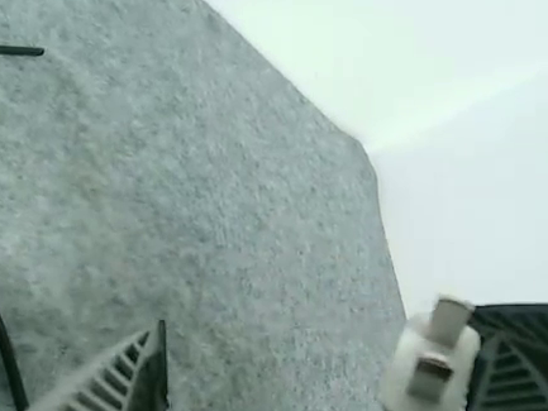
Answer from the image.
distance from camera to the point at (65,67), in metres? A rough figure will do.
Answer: 0.31 metres
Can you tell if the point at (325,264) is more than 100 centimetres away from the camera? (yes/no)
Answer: no
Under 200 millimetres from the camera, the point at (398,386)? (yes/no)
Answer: yes
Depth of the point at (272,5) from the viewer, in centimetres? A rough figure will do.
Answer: 54 centimetres
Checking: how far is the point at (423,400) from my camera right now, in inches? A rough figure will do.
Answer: 5 inches
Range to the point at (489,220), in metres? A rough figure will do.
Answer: 0.68 metres
